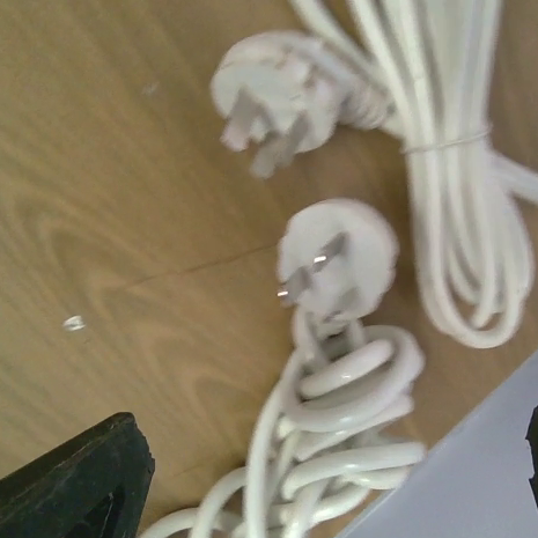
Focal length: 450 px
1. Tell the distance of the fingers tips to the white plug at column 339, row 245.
about 5.2 cm
